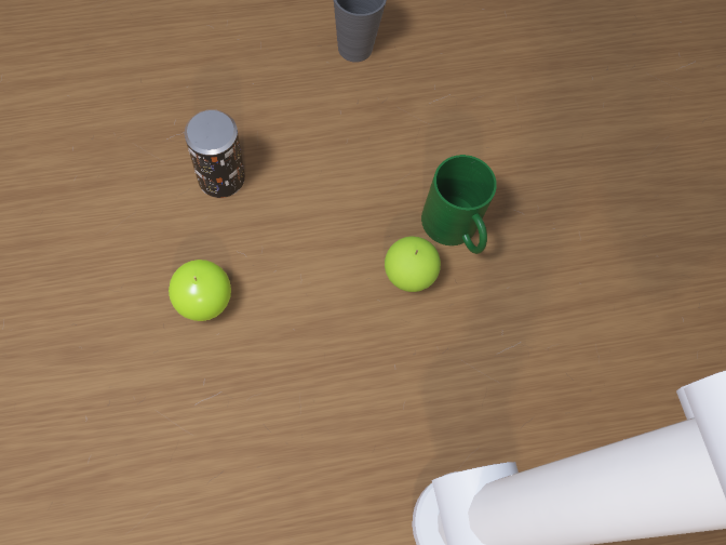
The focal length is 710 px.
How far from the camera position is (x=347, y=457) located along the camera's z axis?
0.86 meters

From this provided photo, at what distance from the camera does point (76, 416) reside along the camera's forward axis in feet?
2.81

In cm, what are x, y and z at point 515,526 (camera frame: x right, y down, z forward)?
(13.0, 21.6, 61.7)

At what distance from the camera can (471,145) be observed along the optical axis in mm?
1040

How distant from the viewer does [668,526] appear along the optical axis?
472 mm

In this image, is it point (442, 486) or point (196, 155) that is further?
point (196, 155)

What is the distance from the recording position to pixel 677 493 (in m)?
0.45

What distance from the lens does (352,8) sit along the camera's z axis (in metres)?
1.05

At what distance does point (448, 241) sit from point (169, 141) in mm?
421

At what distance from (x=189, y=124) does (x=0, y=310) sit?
1.129 feet

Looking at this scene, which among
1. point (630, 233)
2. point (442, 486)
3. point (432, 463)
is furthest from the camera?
point (630, 233)

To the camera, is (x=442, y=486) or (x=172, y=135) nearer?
(x=442, y=486)

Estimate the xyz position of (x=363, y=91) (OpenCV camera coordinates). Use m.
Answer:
(0.000, -0.269, 1.063)

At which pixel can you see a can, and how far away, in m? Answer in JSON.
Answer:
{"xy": [215, 153], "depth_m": 0.871}

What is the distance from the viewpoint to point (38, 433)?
2.778 feet

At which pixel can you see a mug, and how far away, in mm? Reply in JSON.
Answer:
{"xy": [461, 190], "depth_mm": 984}

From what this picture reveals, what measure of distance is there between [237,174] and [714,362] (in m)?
0.67

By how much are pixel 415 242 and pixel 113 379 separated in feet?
1.36

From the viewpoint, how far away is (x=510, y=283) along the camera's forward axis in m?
0.96
